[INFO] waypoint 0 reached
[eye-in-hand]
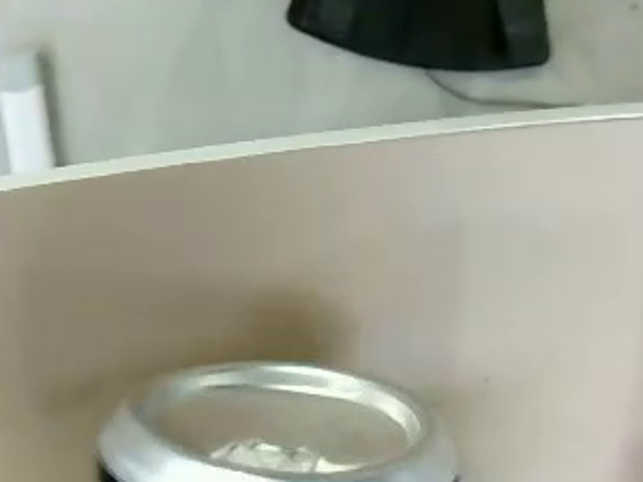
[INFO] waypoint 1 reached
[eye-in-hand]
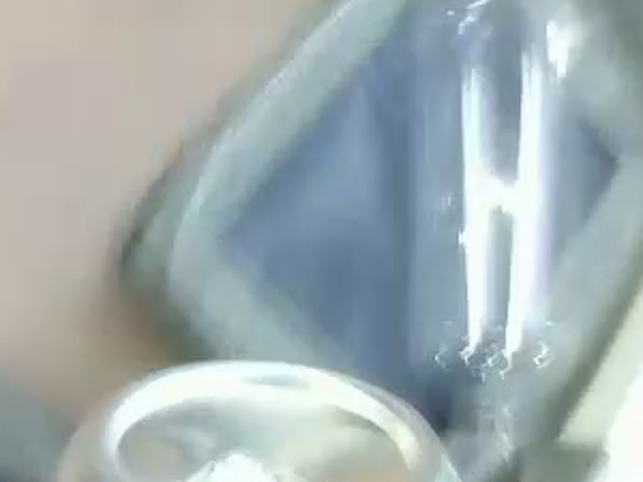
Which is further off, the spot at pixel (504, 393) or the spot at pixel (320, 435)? the spot at pixel (504, 393)
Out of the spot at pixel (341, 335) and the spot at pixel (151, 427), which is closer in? the spot at pixel (151, 427)
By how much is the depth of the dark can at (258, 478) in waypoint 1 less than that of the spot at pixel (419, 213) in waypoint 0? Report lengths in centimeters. 2.3 cm
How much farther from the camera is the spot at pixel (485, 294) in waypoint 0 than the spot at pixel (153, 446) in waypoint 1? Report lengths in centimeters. 2.5 cm
